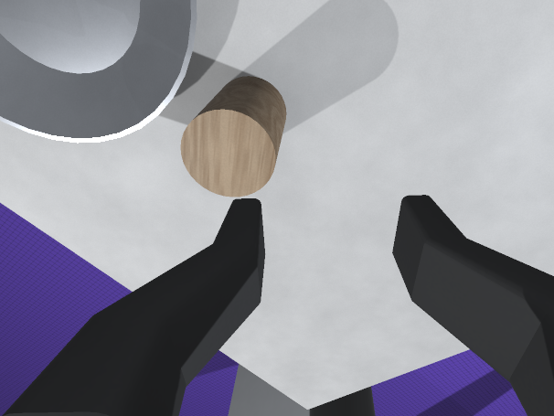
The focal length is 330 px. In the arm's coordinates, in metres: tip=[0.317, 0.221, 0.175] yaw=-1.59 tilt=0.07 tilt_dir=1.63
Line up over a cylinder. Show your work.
Cylinder: pixel (236, 138)
Spot straight below the gripper: (322, 95)
Gap right in the picture ≈ -0.041 m
Gap up in the picture ≈ -0.002 m
Picture right, in the arm's axes = (cos(yaw), sin(yaw)) = (cos(-1.59), sin(-1.59)) = (-0.019, -1.000)
Picture up, in the arm's axes = (-sin(yaw), cos(yaw)) = (1.000, -0.019)
Move = gap right * picture right + gap up * picture up = -0.041 * (-0.019, -1.000) + (-0.002) * (1.000, -0.019) = (-0.001, 0.041) m
New position = tip + move = (0.317, 0.221) + (-0.001, 0.041) = (0.316, 0.262) m
Distance to move = sqrt((-0.001)^2 + 0.041^2) = 0.041 m
Lined up before moving (within 0.02 m)? 0.041 >= 0.02, so no
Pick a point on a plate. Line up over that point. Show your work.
Plate: pixel (92, 52)
Spot straight below the gripper: (322, 95)
Gap right in the picture ≈ -0.140 m
Gap up in the picture ≈ 0.028 m
Picture right, in the arm's axes = (cos(yaw), sin(yaw)) = (cos(-1.59), sin(-1.59)) = (-0.019, -1.000)
Picture up, in the arm's axes = (-sin(yaw), cos(yaw)) = (1.000, -0.019)
Move = gap right * picture right + gap up * picture up = -0.140 * (-0.019, -1.000) + 0.028 * (1.000, -0.019) = (0.031, 0.139) m
New position = tip + move = (0.317, 0.221) + (0.031, 0.139) = (0.348, 0.360) m
Distance to move = sqrt(0.031^2 + 0.139^2) = 0.142 m
Lined up before moving (within 0.02 m)? 0.142 >= 0.02, so no
